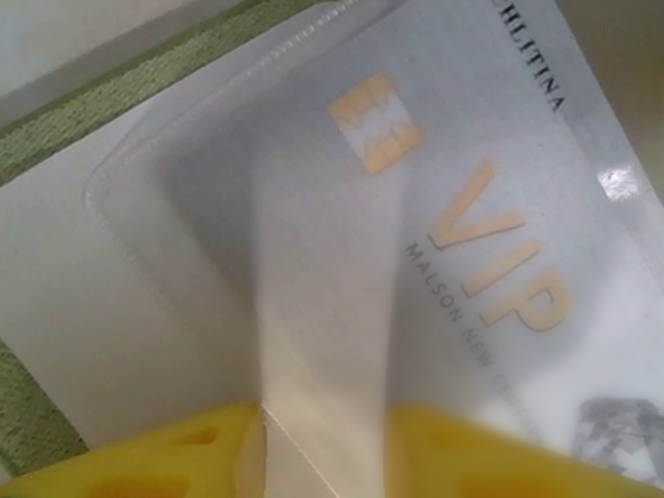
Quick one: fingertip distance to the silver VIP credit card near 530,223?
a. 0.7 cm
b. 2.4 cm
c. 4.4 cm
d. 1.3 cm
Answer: c
